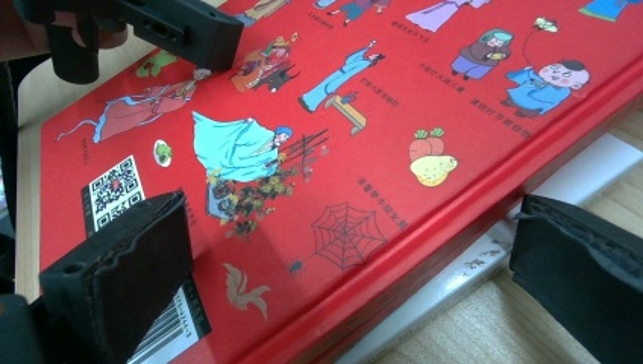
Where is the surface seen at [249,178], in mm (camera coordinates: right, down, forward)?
(-23, -1, 106)

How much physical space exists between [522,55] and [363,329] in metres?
0.09

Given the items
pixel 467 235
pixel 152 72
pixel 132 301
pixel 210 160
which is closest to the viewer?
pixel 132 301

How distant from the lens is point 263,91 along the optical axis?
0.13 meters

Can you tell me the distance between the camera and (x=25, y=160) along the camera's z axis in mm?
208

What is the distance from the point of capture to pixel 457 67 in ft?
0.34

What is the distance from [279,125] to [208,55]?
0.147 ft

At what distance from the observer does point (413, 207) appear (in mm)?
84

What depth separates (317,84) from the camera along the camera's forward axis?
120 mm

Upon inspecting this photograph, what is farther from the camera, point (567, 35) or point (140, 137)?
point (140, 137)

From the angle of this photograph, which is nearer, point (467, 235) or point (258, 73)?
point (467, 235)

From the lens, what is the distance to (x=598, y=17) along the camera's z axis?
0.10m

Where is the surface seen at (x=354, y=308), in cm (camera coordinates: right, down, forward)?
(0.8, 2.9, 7.6)

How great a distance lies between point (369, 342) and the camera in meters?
0.09

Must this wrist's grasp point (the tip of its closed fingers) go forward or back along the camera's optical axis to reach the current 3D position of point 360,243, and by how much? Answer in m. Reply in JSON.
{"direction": "back", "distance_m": 0.029}

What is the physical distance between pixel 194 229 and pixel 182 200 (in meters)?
0.02

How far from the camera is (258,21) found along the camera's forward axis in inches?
6.12

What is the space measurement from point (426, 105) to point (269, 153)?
2.05 inches

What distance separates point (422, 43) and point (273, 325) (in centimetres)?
10.2

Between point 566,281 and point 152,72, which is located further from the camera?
point 152,72

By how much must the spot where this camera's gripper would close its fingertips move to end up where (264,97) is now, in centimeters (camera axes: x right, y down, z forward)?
(-3.0, -3.8, 1.2)

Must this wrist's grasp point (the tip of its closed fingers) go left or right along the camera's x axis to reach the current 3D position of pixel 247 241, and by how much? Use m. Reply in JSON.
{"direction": "left", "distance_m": 0.029}

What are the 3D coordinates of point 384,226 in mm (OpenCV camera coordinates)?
(16, 11, 84)

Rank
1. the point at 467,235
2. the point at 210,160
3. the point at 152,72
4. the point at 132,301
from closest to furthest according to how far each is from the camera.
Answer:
the point at 132,301, the point at 467,235, the point at 210,160, the point at 152,72

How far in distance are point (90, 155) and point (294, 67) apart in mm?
96

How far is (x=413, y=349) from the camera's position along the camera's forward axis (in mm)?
96

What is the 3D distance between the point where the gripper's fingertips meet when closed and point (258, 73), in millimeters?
65
